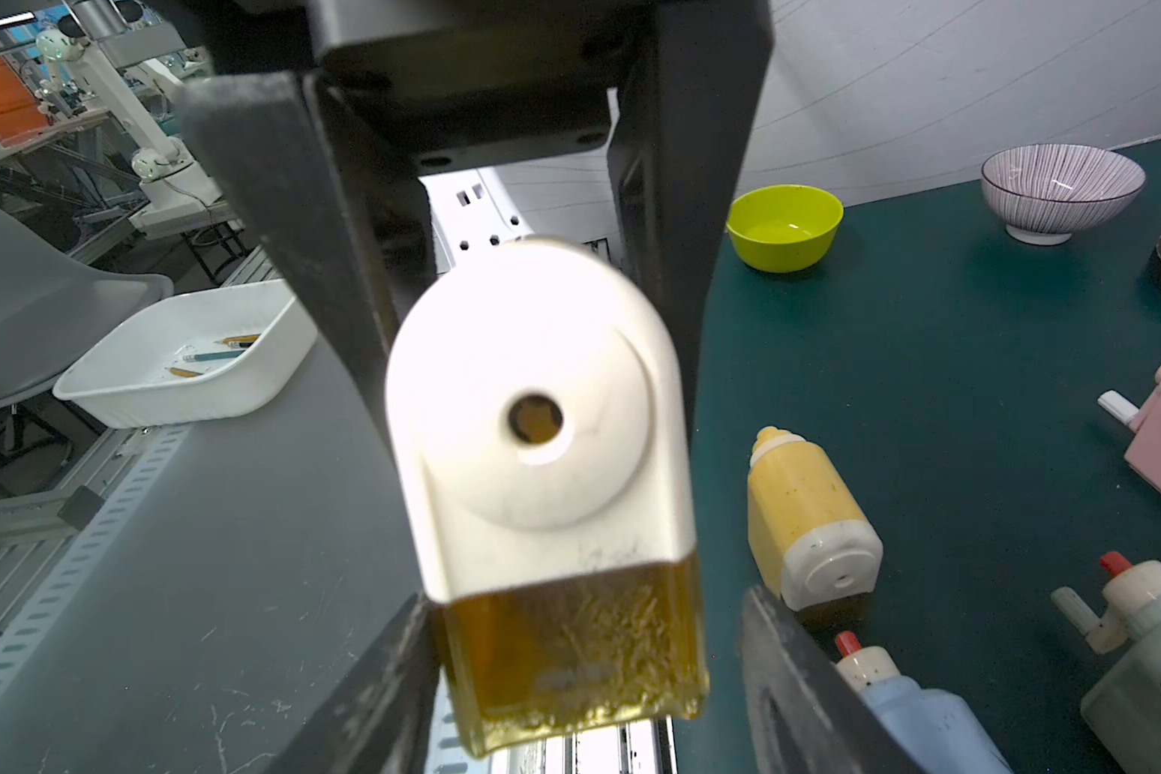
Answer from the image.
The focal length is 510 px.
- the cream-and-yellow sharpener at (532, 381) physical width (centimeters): 4
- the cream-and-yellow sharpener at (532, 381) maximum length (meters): 0.08
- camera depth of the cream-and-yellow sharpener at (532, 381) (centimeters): 7
